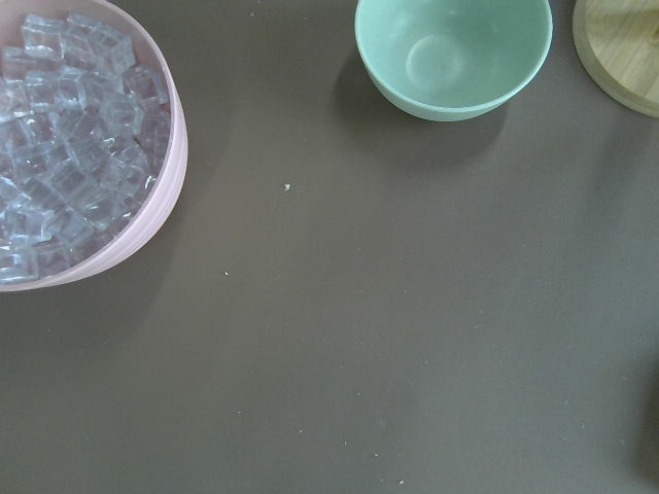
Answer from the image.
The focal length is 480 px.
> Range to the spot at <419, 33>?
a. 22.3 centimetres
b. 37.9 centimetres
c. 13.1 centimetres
b.
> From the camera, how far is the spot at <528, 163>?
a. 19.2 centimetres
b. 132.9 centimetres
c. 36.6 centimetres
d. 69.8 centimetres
c.
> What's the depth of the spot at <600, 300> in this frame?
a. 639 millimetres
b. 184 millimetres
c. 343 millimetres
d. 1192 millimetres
c.
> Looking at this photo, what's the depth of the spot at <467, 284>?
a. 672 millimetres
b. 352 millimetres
b.
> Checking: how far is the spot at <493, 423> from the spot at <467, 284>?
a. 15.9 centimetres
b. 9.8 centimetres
b.
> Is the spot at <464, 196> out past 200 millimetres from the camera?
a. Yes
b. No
a.
